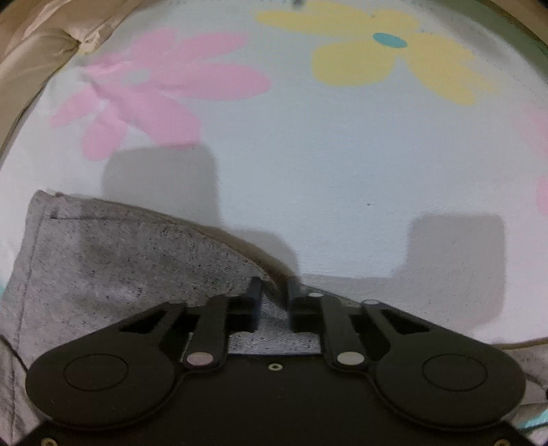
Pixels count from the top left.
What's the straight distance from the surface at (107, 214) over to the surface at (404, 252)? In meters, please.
about 0.22 m
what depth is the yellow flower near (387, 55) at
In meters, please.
about 0.23 m
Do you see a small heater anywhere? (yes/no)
no
